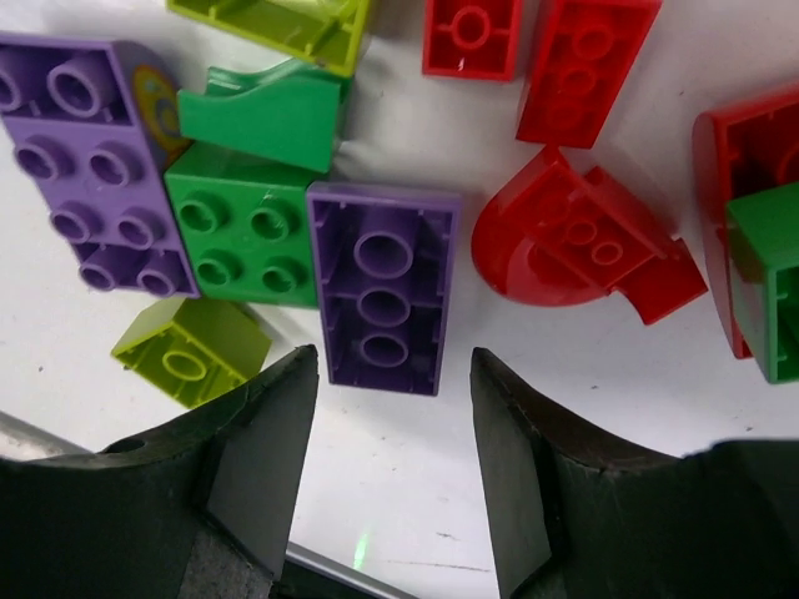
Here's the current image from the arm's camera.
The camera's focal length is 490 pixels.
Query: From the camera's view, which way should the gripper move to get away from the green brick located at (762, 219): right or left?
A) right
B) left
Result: B) left
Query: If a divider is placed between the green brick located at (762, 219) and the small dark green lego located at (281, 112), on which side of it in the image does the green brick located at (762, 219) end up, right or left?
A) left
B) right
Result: B) right
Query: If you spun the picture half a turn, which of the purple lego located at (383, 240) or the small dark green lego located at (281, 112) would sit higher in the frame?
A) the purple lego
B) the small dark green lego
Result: A) the purple lego
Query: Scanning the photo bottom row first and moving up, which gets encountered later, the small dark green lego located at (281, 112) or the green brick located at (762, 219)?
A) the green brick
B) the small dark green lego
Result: B) the small dark green lego
